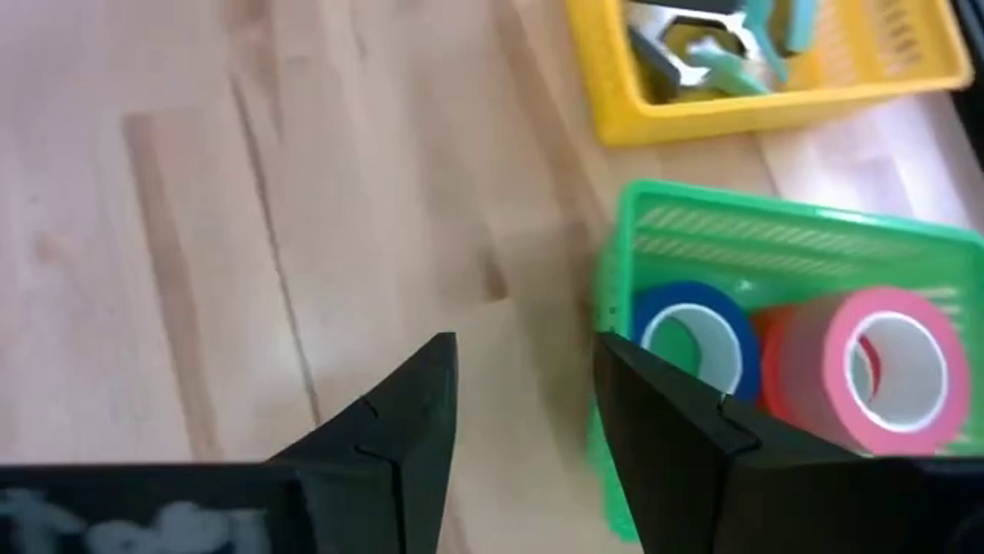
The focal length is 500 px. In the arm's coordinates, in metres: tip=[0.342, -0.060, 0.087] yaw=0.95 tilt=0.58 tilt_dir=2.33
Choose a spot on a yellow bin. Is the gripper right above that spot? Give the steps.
Yellow bin: at (889, 51)
Going straight down, the gripper lands at: (484, 371)
Offset right in the image: about 0.176 m
Offset up in the image: about 0.138 m
Image right, in the arm's axes = (cos(yaw), sin(yaw)) = (cos(0.95), sin(0.95)) = (0.582, 0.813)
Image up, in the arm's axes = (-sin(yaw), cos(yaw)) = (-0.813, 0.582)
Move = offset right * image right + offset up * image up = 0.176 * (0.582, 0.813) + 0.138 * (-0.813, 0.582) = (-0.010, 0.223) m
New position = tip + move = (0.342, -0.060) + (-0.010, 0.223) = (0.332, 0.163) m
Distance to move = sqrt((-0.010)^2 + 0.223^2) = 0.223 m
Lined up (within 0.02 m)? 0.223 >= 0.02, so no
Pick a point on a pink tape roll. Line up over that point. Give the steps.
Pink tape roll: at (903, 422)
Going straight down, the gripper lands at: (484, 371)
Offset right in the image: about 0.142 m
Offset up in the image: about -0.019 m
Image right, in the arm's axes = (cos(yaw), sin(yaw)) = (cos(0.95), sin(0.95)) = (0.582, 0.813)
Image up, in the arm's axes = (-sin(yaw), cos(yaw)) = (-0.813, 0.582)
Move = offset right * image right + offset up * image up = 0.142 * (0.582, 0.813) + (-0.019) * (-0.813, 0.582) = (0.098, 0.104) m
New position = tip + move = (0.342, -0.060) + (0.098, 0.104) = (0.440, 0.044) m
Distance to move = sqrt(0.098^2 + 0.104^2) = 0.143 m
Lined up already (within 0.02 m)? 0.143 >= 0.02, so no
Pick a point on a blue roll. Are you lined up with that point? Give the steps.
Blue roll: at (692, 302)
Going straight down, the gripper lands at: (484, 371)
Offset right in the image: about 0.077 m
Offset up in the image: about 0.025 m
Image right, in the arm's axes = (cos(yaw), sin(yaw)) = (cos(0.95), sin(0.95)) = (0.582, 0.813)
Image up, in the arm's axes = (-sin(yaw), cos(yaw)) = (-0.813, 0.582)
Move = offset right * image right + offset up * image up = 0.077 * (0.582, 0.813) + 0.025 * (-0.813, 0.582) = (0.024, 0.077) m
New position = tip + move = (0.342, -0.060) + (0.024, 0.077) = (0.366, 0.017) m
Distance to move = sqrt(0.024^2 + 0.077^2) = 0.081 m
Lined up (within 0.02 m)? 0.081 >= 0.02, so no
